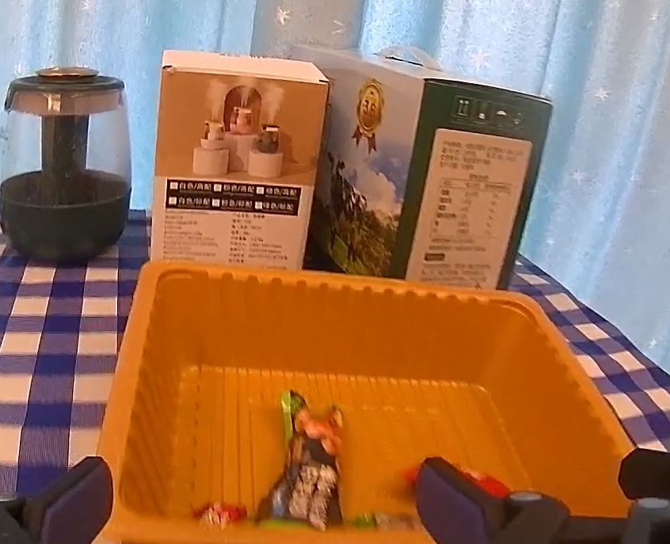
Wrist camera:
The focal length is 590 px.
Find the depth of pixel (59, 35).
The depth is 65.4 centimeters.

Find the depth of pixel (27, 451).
The depth is 27.8 centimeters.

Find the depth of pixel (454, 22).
The depth is 67.4 centimeters.

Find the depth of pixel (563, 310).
The depth is 56.8 centimeters.

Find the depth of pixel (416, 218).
The depth is 43.6 centimeters.

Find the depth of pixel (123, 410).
The depth is 23.8 centimeters.

